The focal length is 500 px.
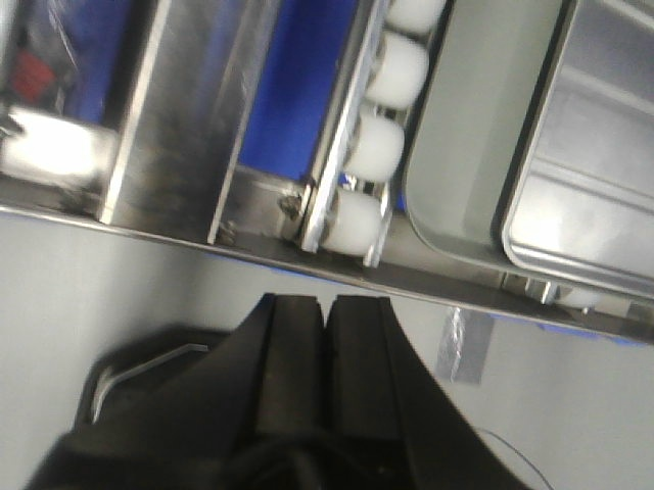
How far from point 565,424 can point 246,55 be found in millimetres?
1304

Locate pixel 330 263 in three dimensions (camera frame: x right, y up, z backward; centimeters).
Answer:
(0.8, -2.0, -24.6)

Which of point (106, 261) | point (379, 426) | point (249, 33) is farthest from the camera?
point (106, 261)

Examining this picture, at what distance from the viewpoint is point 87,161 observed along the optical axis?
0.207 meters

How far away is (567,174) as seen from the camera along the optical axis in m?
0.284

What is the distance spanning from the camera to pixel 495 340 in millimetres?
1123

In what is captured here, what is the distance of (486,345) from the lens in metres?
1.126

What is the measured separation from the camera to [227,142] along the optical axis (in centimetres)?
21.8

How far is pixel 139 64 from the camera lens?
0.202m

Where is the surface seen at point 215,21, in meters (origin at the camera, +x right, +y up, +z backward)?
(-0.041, 0.083, -0.210)

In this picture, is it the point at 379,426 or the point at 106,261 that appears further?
the point at 106,261

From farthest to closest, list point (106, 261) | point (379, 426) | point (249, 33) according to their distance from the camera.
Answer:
point (106, 261)
point (249, 33)
point (379, 426)

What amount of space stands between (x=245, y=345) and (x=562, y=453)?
1.401 m

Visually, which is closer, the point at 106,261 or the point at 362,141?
the point at 362,141

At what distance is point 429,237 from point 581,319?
0.149 m

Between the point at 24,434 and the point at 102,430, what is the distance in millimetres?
1006

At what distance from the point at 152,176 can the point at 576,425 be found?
129.6 cm

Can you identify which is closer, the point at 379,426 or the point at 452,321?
the point at 379,426

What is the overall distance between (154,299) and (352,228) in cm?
71.6

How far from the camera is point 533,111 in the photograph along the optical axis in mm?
251

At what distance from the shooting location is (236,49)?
218mm

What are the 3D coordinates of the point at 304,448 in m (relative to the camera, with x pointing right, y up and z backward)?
(-0.001, -0.029, -0.066)

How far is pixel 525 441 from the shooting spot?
45.91 inches
